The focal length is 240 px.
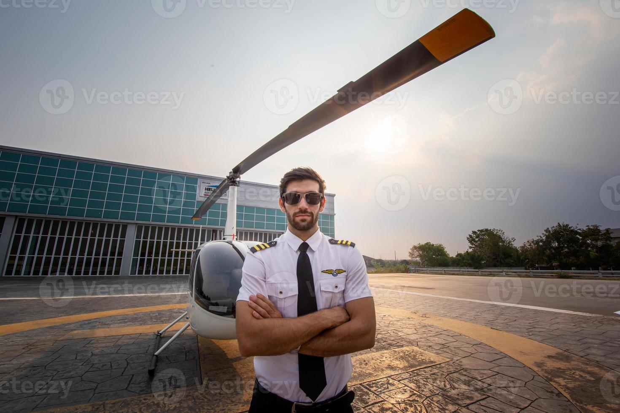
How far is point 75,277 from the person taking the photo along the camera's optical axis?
20.3 metres

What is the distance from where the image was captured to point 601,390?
3.03m

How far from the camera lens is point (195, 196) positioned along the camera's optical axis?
82.3 ft

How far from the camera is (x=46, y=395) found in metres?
2.89

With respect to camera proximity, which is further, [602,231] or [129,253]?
[602,231]

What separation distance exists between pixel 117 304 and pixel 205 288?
8.15 meters

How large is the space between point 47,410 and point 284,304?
3.25 metres

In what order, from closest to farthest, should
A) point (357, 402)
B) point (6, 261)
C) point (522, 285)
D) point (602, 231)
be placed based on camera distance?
point (357, 402) → point (522, 285) → point (6, 261) → point (602, 231)

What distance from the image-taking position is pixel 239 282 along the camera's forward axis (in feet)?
11.4

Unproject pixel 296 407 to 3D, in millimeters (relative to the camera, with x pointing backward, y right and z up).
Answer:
(-1465, -84, -1241)

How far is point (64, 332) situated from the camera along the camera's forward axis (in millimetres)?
5340

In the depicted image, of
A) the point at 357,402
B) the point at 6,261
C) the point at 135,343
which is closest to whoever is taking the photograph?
the point at 357,402

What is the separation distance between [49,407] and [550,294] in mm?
16585

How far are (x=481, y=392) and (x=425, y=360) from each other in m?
1.04

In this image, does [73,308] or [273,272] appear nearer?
[273,272]

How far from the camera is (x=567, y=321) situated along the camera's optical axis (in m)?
6.21

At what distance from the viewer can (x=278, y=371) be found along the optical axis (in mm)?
1533

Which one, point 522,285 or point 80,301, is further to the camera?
point 522,285

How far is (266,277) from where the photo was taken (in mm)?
1685

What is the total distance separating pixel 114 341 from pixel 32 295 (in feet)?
35.4

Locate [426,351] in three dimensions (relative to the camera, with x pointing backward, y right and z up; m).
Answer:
(-4.42, 2.17, -2.69)

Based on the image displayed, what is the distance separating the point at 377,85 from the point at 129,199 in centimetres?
2716

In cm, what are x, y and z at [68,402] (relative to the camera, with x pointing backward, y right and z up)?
(-274, -278, -226)
